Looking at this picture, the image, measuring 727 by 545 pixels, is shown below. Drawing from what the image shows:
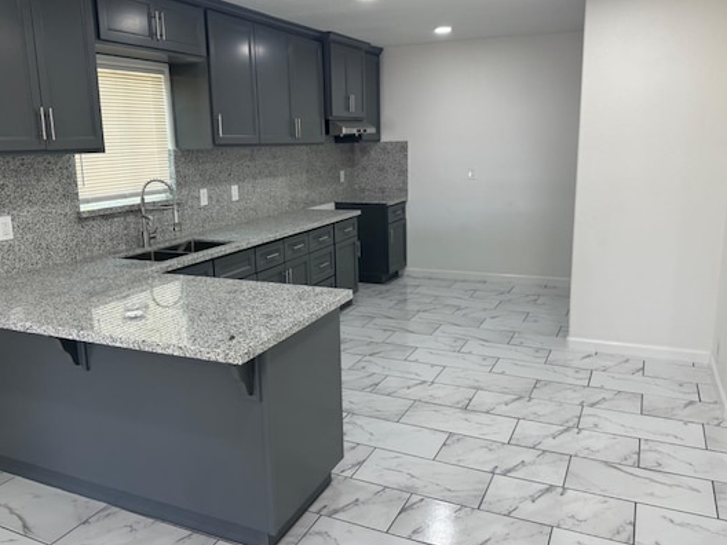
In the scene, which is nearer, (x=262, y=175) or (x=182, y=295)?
(x=182, y=295)

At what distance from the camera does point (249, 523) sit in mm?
2272

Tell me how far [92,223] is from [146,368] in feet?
4.85

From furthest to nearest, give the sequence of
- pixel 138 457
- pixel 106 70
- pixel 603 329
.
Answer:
1. pixel 603 329
2. pixel 106 70
3. pixel 138 457

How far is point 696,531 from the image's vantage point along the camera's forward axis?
2.38 meters

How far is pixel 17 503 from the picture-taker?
2580mm

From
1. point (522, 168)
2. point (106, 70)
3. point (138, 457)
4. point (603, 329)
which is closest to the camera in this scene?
point (138, 457)

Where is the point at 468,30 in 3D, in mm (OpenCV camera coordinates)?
(963, -2212, 5509)

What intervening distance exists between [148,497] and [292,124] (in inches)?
126

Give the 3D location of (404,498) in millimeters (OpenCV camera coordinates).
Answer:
(171, 962, 2611)

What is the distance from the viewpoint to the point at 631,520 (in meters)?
2.46

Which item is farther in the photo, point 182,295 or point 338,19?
point 338,19

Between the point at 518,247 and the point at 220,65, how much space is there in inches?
143

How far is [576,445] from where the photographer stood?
10.0ft

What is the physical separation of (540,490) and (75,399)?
201 centimetres

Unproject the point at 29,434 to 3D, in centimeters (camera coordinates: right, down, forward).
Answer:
(-148, 72, 267)

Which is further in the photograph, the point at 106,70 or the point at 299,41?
the point at 299,41

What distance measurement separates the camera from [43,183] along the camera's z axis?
3084 millimetres

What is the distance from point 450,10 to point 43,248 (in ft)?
10.8

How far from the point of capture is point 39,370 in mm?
2553

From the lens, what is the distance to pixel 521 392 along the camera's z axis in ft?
12.1

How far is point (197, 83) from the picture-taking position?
3.91m

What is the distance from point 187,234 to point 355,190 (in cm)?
300
